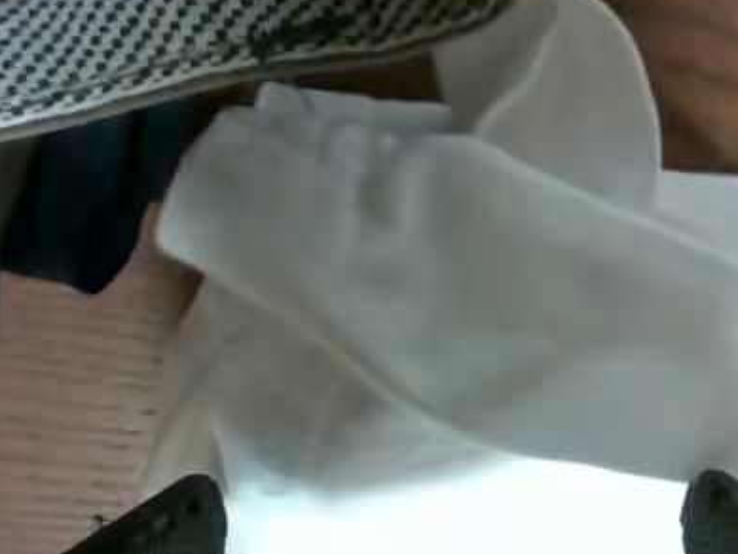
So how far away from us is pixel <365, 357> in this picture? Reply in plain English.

Its depth is about 12.2 cm.

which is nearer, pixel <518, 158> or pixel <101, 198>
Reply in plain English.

Pixel <101, 198> is nearer.

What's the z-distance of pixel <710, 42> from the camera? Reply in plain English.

I'd estimate 12.2 cm.

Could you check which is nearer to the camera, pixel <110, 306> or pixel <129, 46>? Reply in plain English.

Pixel <129, 46>, I think.

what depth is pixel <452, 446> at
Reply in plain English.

About 12.3 cm from the camera.

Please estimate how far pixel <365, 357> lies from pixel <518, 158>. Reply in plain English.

Roughly 5.0 cm in a straight line.

